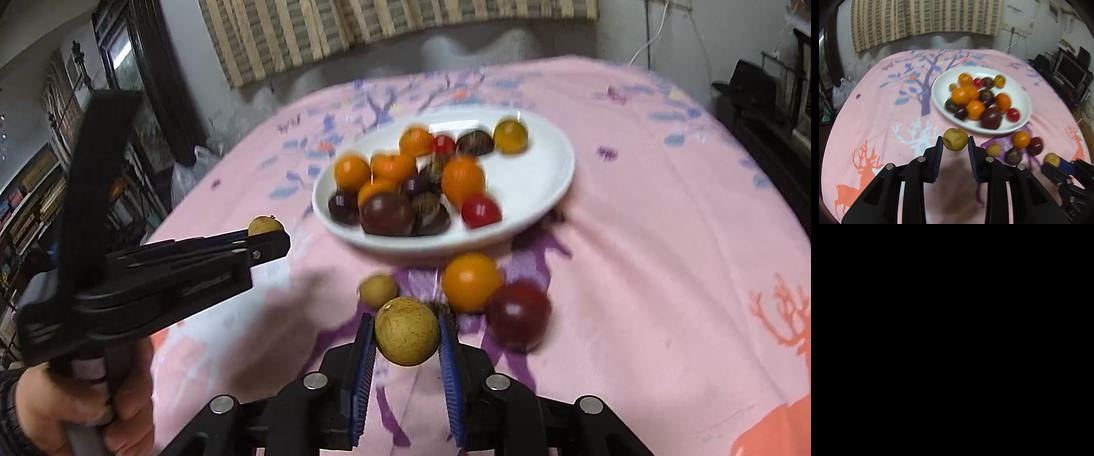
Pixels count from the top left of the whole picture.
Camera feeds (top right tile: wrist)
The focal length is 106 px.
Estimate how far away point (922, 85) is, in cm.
30.5
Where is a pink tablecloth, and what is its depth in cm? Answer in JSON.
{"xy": [879, 120], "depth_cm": 20.6}
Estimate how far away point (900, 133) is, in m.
0.195
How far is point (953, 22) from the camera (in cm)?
62.5
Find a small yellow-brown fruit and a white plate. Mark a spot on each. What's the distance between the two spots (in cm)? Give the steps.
Small yellow-brown fruit: pixel (955, 139), depth ~ 11.1 cm
White plate: pixel (939, 86), depth ~ 26.6 cm
Difference across the image ~ 10.7 cm
Depth difference = 26.6 - 11.1 = 15.5 cm
Straight-line distance = sqrt(difference across the image**2 + depth difference**2) = sqrt(10.7**2 + 15.5**2) = 18.8 cm
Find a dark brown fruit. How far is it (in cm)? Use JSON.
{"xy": [1014, 156], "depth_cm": 15.5}
